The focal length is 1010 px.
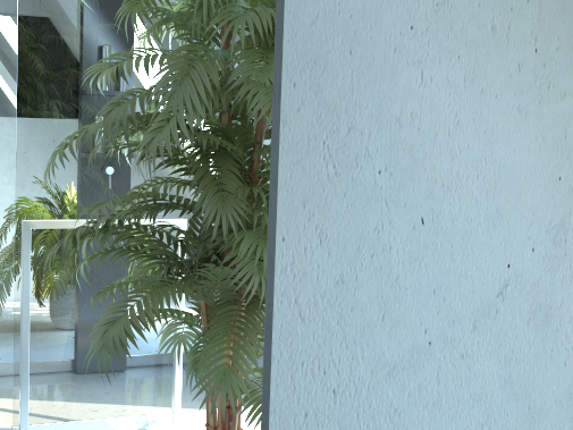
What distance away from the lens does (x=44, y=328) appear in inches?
60.7

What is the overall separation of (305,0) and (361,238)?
0.42 metres

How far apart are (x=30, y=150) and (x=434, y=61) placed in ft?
2.38

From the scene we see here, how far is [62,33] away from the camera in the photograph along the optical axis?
4.95 feet

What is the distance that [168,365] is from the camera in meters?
1.64

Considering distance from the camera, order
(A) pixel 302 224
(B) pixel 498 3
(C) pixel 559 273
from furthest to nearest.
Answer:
(C) pixel 559 273 → (B) pixel 498 3 → (A) pixel 302 224

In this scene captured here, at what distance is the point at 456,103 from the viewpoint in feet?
5.96

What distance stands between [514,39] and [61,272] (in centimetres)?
92

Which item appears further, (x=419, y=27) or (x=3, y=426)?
(x=419, y=27)

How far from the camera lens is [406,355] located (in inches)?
71.7

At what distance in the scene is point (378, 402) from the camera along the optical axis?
1804 mm

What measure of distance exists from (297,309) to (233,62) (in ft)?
1.41

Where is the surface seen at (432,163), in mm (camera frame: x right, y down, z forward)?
(260, -91, 1805)

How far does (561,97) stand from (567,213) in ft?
0.73

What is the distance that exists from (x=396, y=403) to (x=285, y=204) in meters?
0.43

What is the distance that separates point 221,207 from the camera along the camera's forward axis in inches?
65.0

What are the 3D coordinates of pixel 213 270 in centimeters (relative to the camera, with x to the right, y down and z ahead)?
(-12, 9, 166)

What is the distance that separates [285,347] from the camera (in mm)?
1711

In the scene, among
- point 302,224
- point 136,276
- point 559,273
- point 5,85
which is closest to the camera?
point 5,85

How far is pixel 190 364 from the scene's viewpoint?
1655mm

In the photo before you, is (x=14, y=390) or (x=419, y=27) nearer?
(x=14, y=390)

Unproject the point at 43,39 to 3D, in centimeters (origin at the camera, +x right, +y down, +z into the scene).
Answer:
(-36, -26, 150)
